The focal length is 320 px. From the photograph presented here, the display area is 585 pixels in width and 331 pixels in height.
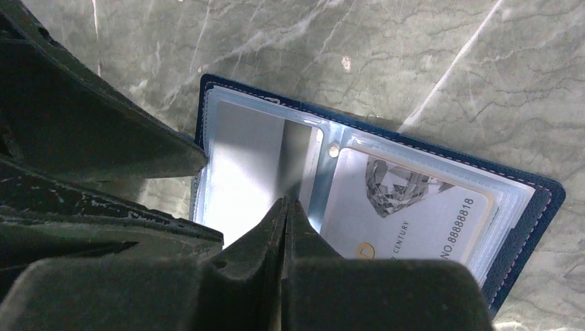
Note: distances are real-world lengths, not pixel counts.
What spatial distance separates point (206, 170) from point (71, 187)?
0.082 metres

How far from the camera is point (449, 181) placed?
10.9 centimetres

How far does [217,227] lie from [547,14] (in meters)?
0.168

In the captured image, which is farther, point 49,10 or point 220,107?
point 49,10

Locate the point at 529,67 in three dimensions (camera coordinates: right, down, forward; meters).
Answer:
(0.076, -0.032, 0.099)

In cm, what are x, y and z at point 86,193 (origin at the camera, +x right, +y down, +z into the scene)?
(-5.9, 0.8, 9.2)

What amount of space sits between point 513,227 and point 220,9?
152 millimetres

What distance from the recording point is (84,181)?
0.150 meters

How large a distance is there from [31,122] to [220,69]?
0.263 feet

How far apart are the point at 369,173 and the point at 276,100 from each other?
53mm

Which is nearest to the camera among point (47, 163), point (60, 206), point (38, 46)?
point (60, 206)

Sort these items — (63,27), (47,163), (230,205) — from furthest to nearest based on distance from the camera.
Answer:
1. (63,27)
2. (230,205)
3. (47,163)

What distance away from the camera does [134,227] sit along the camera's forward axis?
0.100 metres

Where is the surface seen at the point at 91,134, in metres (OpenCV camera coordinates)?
(-0.085, -0.013, 0.135)

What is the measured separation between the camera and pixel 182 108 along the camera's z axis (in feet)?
0.582

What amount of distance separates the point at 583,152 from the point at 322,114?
0.091 meters

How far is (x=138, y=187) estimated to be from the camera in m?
0.219

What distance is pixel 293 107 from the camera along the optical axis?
0.458 ft

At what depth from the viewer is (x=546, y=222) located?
0.108m

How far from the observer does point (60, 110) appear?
4.91 inches

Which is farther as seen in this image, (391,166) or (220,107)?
(220,107)

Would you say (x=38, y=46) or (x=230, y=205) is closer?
(x=38, y=46)

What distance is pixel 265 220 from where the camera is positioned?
0.372 ft
